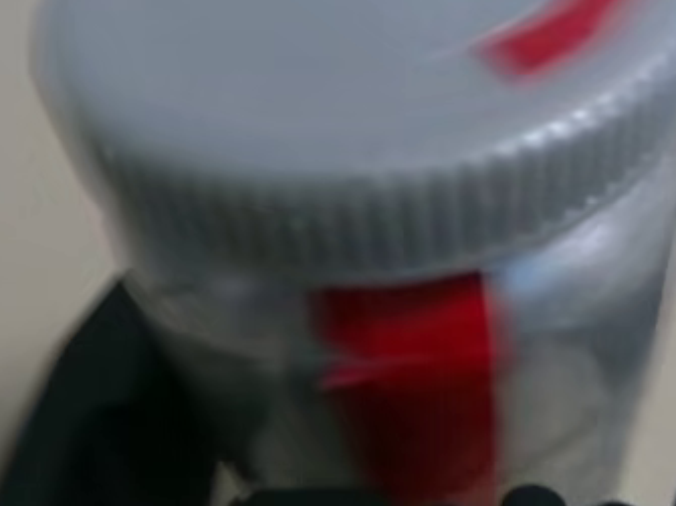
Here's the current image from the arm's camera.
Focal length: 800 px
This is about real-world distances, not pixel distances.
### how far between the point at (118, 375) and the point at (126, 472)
10 mm

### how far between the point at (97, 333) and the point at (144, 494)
18 mm

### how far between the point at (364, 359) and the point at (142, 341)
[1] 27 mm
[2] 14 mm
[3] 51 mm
1

